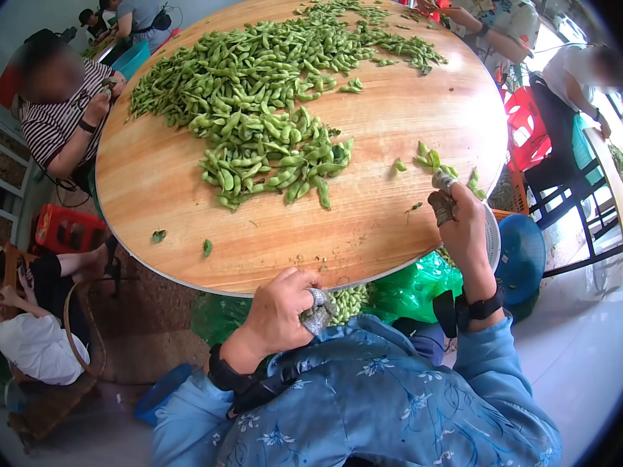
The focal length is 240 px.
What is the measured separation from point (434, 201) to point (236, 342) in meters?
0.297

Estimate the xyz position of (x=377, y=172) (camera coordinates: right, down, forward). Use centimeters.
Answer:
(10.2, -9.4, 35.3)

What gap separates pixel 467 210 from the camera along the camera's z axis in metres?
0.231

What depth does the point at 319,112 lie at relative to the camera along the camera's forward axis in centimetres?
39.5

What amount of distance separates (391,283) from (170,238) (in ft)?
1.430

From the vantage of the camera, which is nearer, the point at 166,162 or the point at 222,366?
the point at 222,366

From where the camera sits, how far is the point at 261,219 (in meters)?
0.348

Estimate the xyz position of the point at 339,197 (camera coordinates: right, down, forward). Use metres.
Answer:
(0.041, -0.052, 0.346)

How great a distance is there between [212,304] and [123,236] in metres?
0.263

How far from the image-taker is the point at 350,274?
316mm

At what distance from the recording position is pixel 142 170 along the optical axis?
1.359 ft

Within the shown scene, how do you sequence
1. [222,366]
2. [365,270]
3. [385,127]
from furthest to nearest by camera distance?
[385,127] → [365,270] → [222,366]

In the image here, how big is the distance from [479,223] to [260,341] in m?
0.285

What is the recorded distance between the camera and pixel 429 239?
31.9 centimetres

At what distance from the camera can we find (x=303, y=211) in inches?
13.68

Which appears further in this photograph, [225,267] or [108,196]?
[108,196]

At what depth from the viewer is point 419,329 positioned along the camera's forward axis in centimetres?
45.6

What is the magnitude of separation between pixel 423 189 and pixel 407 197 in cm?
3.3

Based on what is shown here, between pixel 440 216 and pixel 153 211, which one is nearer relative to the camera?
pixel 440 216

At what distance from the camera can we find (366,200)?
341 mm

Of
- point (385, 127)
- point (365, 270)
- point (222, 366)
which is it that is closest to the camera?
point (222, 366)

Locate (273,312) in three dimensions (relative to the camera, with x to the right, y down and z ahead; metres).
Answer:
(-0.039, 0.084, 0.243)

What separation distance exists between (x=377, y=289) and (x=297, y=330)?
32.6 cm
